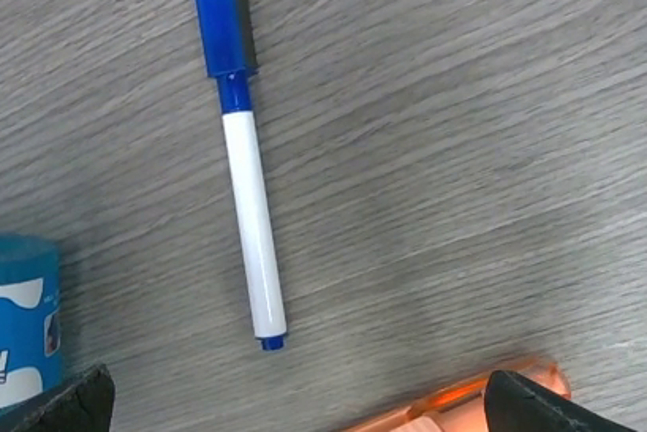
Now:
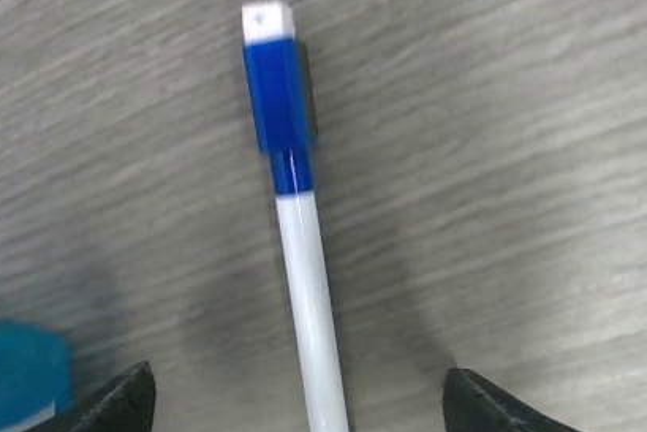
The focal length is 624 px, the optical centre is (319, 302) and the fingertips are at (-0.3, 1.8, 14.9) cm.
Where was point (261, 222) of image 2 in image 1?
[215, 142]
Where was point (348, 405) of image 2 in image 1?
[285, 297]
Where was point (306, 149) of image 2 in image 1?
[245, 76]
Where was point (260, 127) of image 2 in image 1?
[208, 61]
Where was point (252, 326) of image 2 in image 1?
[208, 230]
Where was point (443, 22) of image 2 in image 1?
out of view
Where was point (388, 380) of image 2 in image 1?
[317, 273]
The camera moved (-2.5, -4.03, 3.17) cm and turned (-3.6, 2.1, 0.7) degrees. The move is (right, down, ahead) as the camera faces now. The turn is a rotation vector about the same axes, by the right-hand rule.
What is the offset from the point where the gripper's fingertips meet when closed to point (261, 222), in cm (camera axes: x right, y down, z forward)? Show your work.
In image 1: (215, 142)
Lens distortion: small
With the camera's turn undone = (215, 142) rotated by (3.6, -2.1, -0.7) degrees = (187, 100)
Shift in y = 100 - 222 = -122 px
Pixels from centre = 100 - 302 = -202 px
Depth = (focal length · move down - pixels from centre · move ahead) / shift = (624 · (-4.03) - (-202) · 3.17) / (-122) = (-2514.72 - (-640.34)) / (-122) = -1874.38 / (-122) = 15.4 cm
Right of the camera = (x - centre x) · depth / focal length = (261 - 319) · 15.4 / 624 = -1.4 cm
Down from the camera = (y - centre y) · depth / focal length = (222 - 302) · 15.4 / 624 = -2.0 cm
From the fingertips = (right, down, depth) - fingertips = (-1.4, -2.0, 15.4) - (-0.3, 1.8, 14.9) = (-1.1, -3.8, 0.5) cm
Between the fingers? no
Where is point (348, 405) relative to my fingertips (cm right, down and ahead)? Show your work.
In image 1: (285, 297)
Lens distortion: small
With the camera's turn undone = (285, 297) rotated by (3.6, -2.1, -0.7) degrees = (262, 258)
Shift in y = 258 - 405 = -147 px
Pixels from centre = 258 - 302 = -44 px
Depth = (focal length · move down - pixels from centre · move ahead) / shift = (624 · (-4.03) - (-44) · 3.17) / (-147) = (-2514.72 - (-139.48)) / (-147) = -2375.24 / (-147) = 16.2 cm
Right of the camera = (x - centre x) · depth / focal length = (348 - 319) · 16.2 / 624 = 0.8 cm
Down from the camera = (y - centre y) · depth / focal length = (405 - 302) · 16.2 / 624 = 2.7 cm
From the fingertips = (right, down, depth) - fingertips = (0.8, 2.7, 16.2) - (-0.3, 1.8, 14.9) = (1.1, 0.9, 1.3) cm
Between the fingers? maybe
